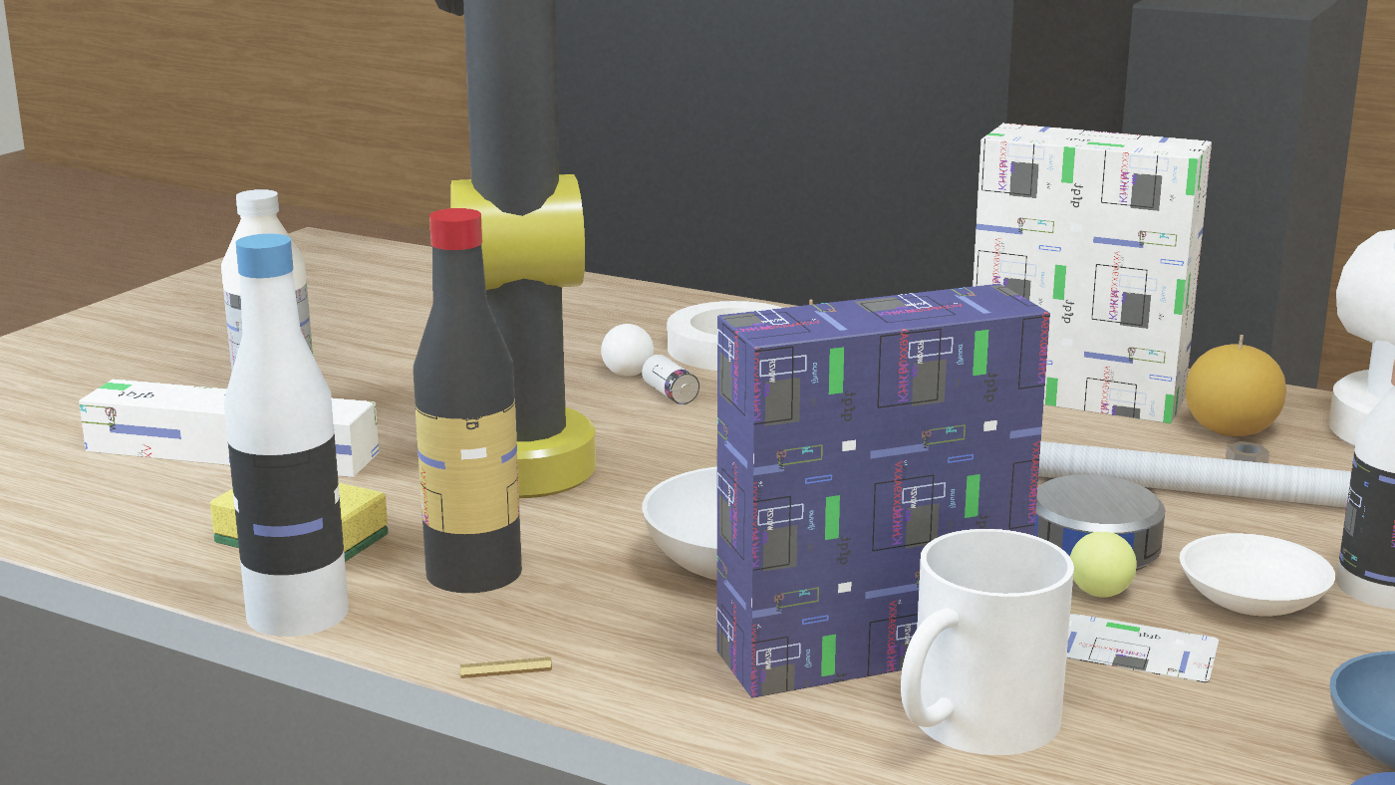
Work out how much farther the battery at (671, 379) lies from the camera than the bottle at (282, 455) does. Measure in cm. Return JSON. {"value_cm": 38.1}
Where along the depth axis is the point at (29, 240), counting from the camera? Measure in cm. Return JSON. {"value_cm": 506.1}
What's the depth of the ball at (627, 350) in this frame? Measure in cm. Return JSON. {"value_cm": 140.9}
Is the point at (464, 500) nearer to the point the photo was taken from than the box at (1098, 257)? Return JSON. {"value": true}
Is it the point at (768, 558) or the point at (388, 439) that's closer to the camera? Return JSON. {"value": "point at (768, 558)"}
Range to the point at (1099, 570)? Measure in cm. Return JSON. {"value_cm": 104.9}
